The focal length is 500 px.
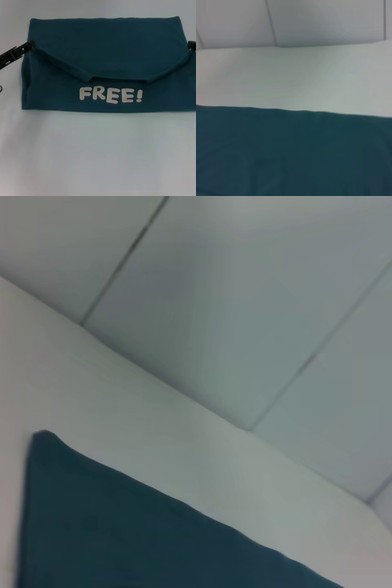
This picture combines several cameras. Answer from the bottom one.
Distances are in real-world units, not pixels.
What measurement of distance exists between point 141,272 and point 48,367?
27.9cm

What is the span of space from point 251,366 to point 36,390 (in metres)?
0.491

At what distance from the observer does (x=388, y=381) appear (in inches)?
40.63

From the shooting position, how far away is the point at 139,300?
2.771ft

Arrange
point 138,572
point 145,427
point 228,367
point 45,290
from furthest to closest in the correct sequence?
point 228,367, point 45,290, point 145,427, point 138,572

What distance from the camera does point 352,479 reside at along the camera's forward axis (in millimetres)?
1125

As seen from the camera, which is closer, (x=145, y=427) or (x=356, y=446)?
(x=145, y=427)

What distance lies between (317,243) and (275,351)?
203mm

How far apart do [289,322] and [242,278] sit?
0.130 meters

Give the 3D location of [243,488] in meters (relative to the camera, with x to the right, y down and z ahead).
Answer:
(0.068, 0.139, 0.713)

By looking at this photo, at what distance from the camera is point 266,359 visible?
0.943m

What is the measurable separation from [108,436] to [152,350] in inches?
13.61

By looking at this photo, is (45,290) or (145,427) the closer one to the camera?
(145,427)

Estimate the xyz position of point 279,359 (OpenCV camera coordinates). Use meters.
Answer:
(0.158, -0.061, 0.949)

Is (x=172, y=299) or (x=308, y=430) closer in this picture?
(x=172, y=299)

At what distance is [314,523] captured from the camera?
2.614 ft

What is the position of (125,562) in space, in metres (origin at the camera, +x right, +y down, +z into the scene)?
(-0.056, 0.135, 0.394)

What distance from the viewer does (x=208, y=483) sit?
2.114ft

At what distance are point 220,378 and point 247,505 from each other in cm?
32.6

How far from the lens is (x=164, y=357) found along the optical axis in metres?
0.896

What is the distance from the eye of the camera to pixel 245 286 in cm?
86.6

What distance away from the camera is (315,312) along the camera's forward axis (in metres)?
0.919

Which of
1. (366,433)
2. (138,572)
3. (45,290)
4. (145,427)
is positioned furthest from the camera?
(366,433)
